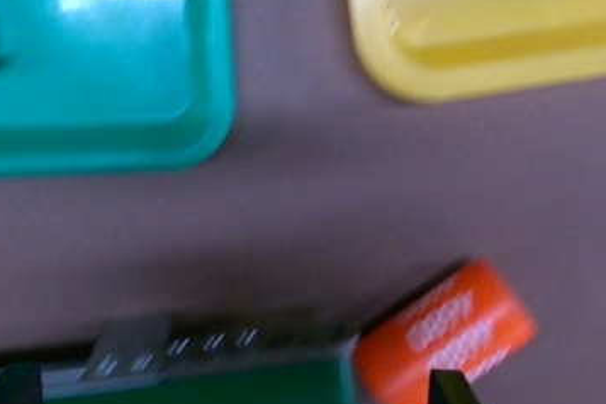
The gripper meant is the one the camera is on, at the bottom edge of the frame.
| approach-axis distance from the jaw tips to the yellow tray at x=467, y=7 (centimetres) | 17.5 |
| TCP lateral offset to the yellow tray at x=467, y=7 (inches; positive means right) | +4.1 |
